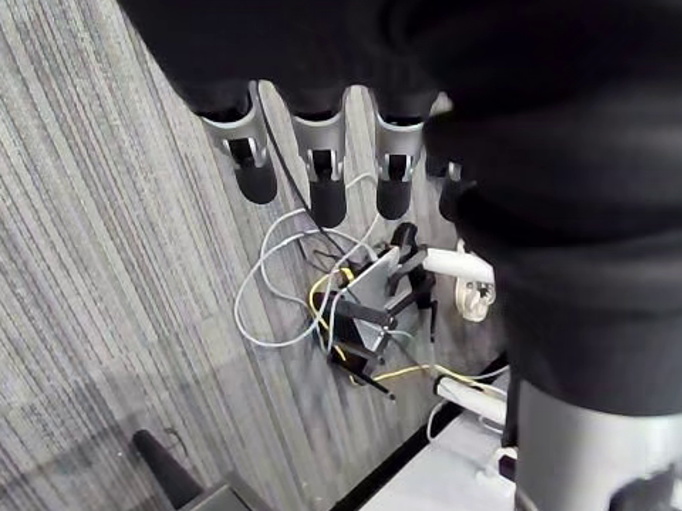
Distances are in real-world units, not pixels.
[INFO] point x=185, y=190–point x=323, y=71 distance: 60.1 cm
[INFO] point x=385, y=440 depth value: 96.3 cm
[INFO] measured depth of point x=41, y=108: 52.6 cm
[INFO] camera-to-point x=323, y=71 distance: 7.3 cm
